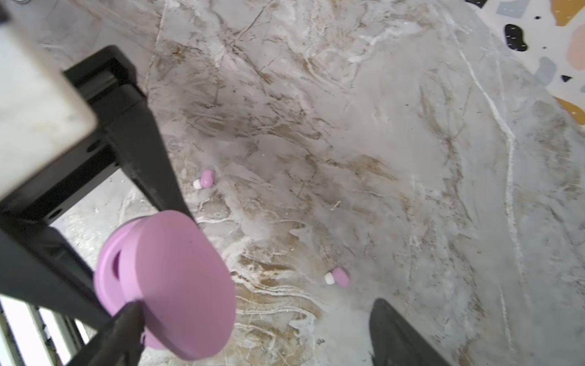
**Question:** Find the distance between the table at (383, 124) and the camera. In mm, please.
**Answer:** Maybe 414 millimetres.

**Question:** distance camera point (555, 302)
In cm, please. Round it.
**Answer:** About 41 centimetres from the camera.

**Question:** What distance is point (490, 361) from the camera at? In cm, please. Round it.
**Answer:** 38 centimetres or so.

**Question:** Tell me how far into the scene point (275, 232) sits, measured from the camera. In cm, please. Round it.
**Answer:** Depth: 35 centimetres.

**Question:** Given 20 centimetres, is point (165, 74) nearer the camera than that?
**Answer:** No

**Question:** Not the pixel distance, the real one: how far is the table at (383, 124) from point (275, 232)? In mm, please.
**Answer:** approx 211 millimetres

